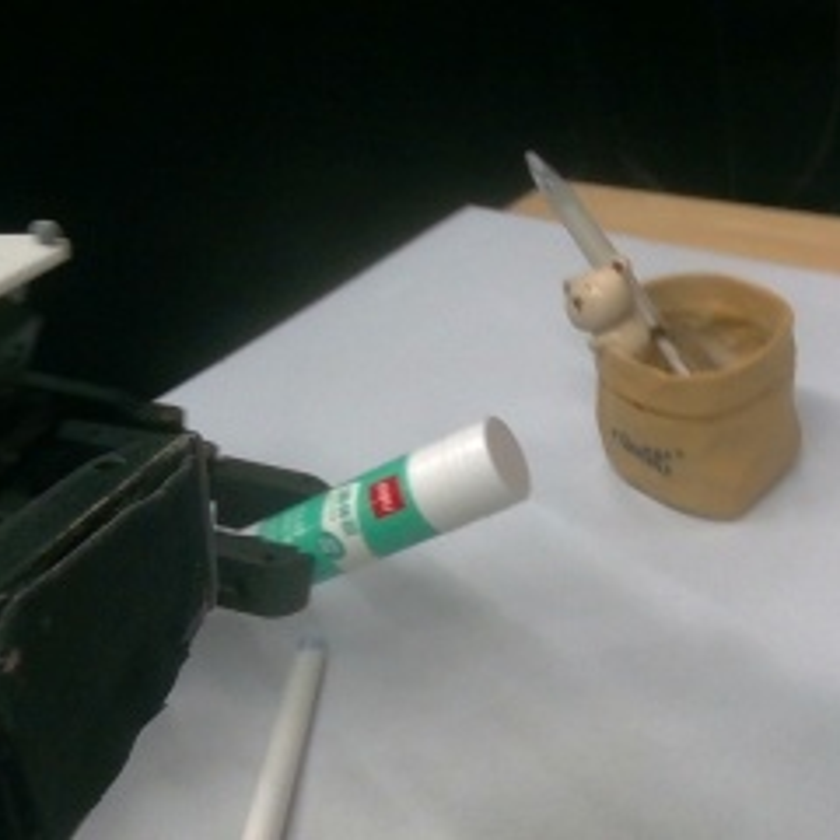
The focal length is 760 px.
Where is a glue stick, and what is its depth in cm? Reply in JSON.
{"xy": [460, 481], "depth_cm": 20.0}
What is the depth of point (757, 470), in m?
0.300
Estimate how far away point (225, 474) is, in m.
0.242
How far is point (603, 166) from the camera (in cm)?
162.5
